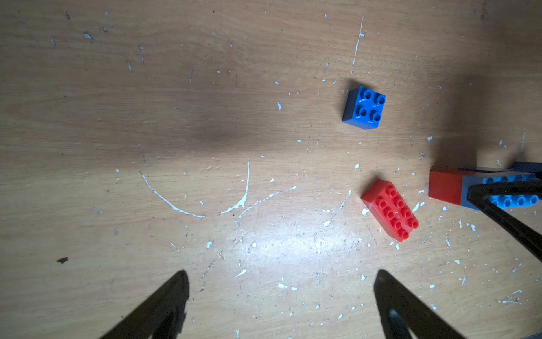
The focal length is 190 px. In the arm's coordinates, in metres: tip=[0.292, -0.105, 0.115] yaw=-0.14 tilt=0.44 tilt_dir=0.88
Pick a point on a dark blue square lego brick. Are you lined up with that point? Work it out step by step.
Dark blue square lego brick: pixel (365, 101)
Going straight down, the gripper lands at: (249, 210)
Offset right in the picture ≈ 0.115 m
Offset up in the picture ≈ 0.104 m
Picture right, in the arm's axes = (cos(yaw), sin(yaw)) = (cos(-0.14), sin(-0.14)) = (0.990, -0.140)
Picture up, in the arm's axes = (-sin(yaw), cos(yaw)) = (0.140, 0.990)
Move = offset right * picture right + offset up * picture up = 0.115 * (0.990, -0.140) + 0.104 * (0.140, 0.990) = (0.128, 0.087) m
Goal = tip + move = (0.292, -0.105) + (0.128, 0.087) = (0.420, -0.018) m
Length of the move = sqrt(0.128^2 + 0.087^2) = 0.155 m
Lined up (within 0.02 m)? 0.155 >= 0.02, so no
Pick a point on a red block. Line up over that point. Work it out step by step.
Red block: pixel (382, 199)
Going straight down, the gripper lands at: (249, 210)
Offset right in the picture ≈ 0.142 m
Offset up in the picture ≈ 0.008 m
Picture right, in the arm's axes = (cos(yaw), sin(yaw)) = (cos(-0.14), sin(-0.14)) = (0.990, -0.140)
Picture up, in the arm's axes = (-sin(yaw), cos(yaw)) = (0.140, 0.990)
Move = offset right * picture right + offset up * picture up = 0.142 * (0.990, -0.140) + 0.008 * (0.140, 0.990) = (0.142, -0.012) m
Goal = tip + move = (0.292, -0.105) + (0.142, -0.012) = (0.434, -0.117) m
Length of the move = sqrt(0.142^2 + (-0.012)^2) = 0.143 m
Lined up to begin with (within 0.02 m)? 0.143 >= 0.02, so no
